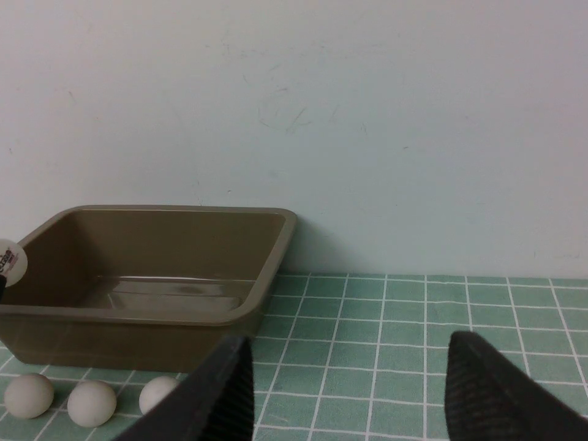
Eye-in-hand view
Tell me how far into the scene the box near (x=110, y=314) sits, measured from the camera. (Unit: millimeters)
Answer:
The camera is 524 mm from the box near (x=110, y=314).
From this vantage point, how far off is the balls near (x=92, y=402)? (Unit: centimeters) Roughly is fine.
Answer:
Somewhere near 51 cm.
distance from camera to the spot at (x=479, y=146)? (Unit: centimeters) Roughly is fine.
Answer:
It's 59 cm away.
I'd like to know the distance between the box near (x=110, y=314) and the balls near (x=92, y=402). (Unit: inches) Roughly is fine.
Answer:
Just about 3 in.
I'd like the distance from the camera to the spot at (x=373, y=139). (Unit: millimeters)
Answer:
Approximately 610 mm.
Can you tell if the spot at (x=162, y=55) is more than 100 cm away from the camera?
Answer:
no
